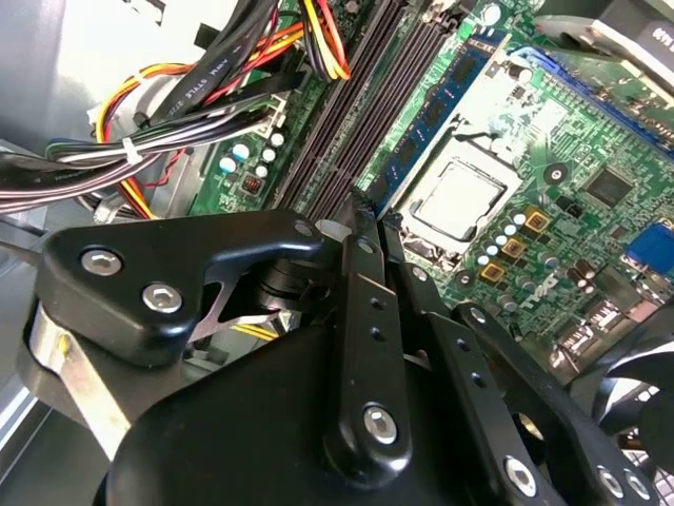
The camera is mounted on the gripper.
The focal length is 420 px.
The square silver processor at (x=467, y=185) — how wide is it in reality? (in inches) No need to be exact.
2 in wide.

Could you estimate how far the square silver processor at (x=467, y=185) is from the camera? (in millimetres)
209 mm or so.

